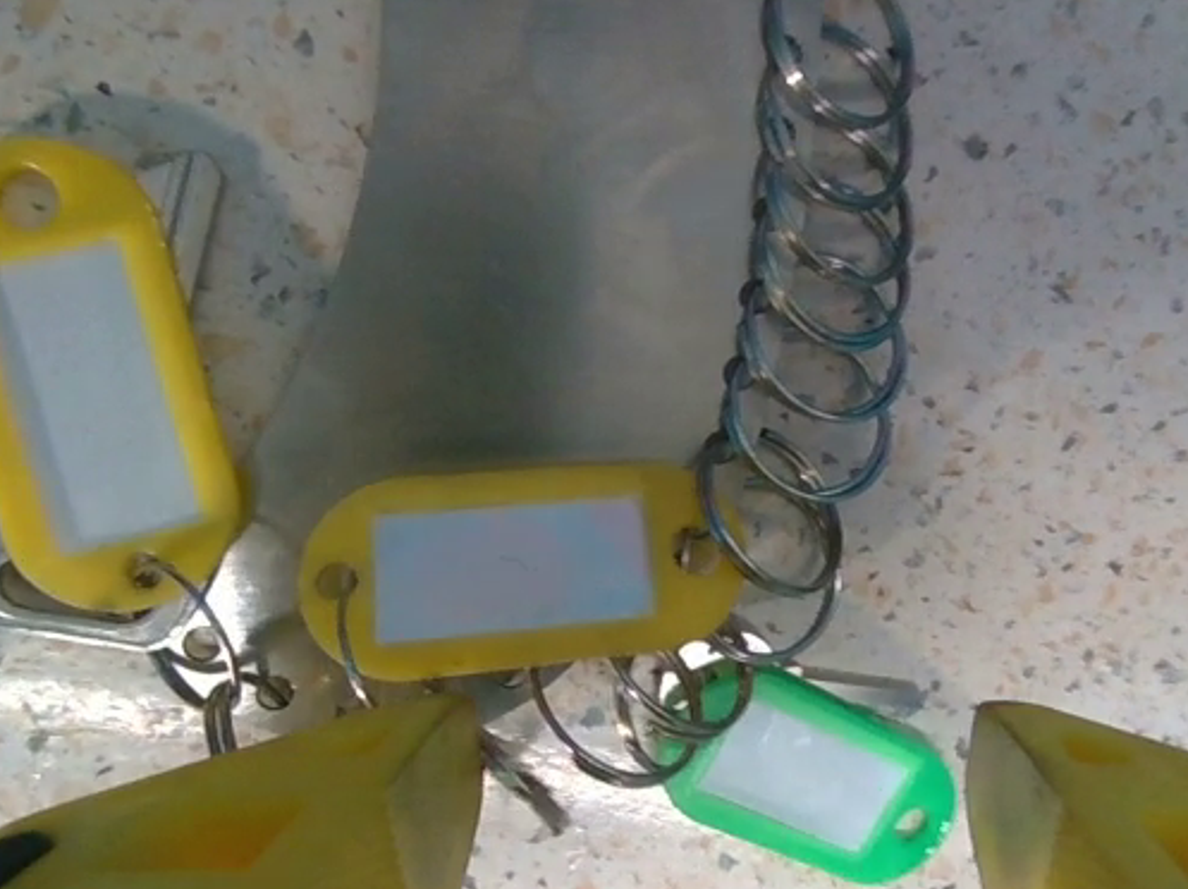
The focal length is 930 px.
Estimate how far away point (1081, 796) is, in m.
0.070
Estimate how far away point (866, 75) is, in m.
0.120
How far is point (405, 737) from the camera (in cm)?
8.0
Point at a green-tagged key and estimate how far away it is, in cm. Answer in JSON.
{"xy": [811, 775], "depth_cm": 12.9}
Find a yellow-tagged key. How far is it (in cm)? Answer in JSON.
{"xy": [522, 574], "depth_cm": 10.2}
